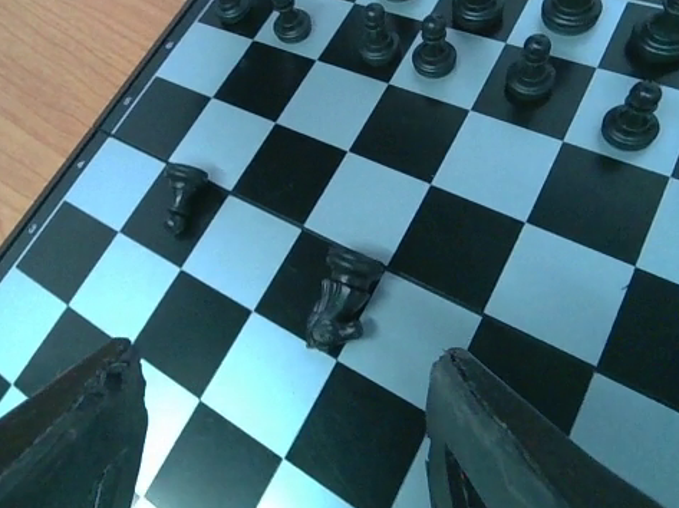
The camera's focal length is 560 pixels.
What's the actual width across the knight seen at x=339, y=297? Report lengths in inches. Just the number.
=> 0.5
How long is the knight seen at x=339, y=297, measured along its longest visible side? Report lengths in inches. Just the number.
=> 1.2
